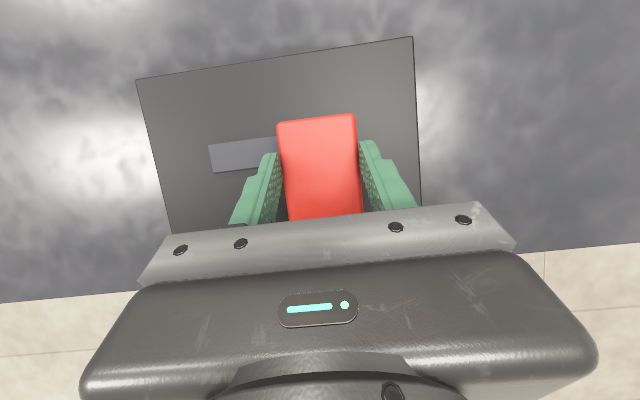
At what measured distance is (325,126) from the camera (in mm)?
153

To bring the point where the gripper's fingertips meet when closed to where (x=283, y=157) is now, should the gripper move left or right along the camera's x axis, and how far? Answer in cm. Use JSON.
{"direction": "left", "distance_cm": 2.5}

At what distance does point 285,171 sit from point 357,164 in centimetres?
5.1

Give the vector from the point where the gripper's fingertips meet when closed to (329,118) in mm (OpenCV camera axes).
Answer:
(7, -26, -9)

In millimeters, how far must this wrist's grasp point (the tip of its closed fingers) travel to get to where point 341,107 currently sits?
49

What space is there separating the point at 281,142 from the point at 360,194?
6.6 cm

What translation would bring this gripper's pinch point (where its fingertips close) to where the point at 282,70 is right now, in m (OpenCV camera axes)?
(-0.028, -0.071, 0.013)

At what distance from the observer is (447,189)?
20.1cm

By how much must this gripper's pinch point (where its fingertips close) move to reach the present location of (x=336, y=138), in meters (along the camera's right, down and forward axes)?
(0.012, -0.013, -0.007)

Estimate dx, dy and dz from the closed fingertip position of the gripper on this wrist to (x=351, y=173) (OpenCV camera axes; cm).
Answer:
(2.2, 1.1, -0.3)

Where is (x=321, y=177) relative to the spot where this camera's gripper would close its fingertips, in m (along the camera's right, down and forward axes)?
(0.001, 0.013, -0.002)

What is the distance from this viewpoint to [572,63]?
180mm

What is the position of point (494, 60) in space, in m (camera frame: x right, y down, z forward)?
(0.140, -0.112, 0.182)

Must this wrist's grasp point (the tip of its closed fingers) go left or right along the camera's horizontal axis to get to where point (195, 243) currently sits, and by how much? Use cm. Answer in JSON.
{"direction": "left", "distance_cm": 4.2}

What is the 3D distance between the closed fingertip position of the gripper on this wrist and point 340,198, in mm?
32

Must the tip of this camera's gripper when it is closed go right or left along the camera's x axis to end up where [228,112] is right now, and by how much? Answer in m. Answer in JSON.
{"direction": "left", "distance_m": 0.073}

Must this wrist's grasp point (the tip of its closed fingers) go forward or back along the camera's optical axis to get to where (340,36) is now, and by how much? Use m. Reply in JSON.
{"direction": "forward", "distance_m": 0.022}

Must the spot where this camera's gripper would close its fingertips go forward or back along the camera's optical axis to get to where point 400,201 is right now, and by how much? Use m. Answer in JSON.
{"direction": "back", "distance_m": 0.062}

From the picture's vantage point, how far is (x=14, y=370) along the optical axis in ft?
4.708

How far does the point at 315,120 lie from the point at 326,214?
0.066m
